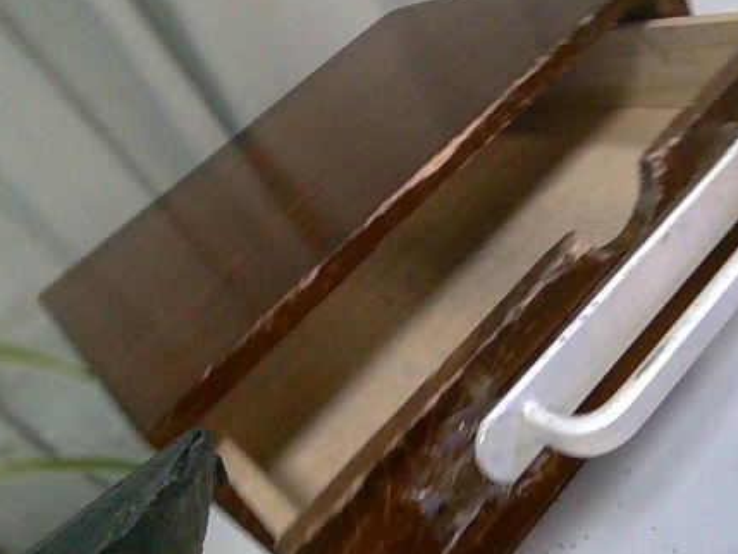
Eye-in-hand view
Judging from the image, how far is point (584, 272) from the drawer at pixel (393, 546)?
approx. 11.0 cm

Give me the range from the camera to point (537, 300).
approx. 22.0 cm

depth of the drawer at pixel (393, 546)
approx. 20.6 cm

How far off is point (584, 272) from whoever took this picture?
approx. 23.0 cm

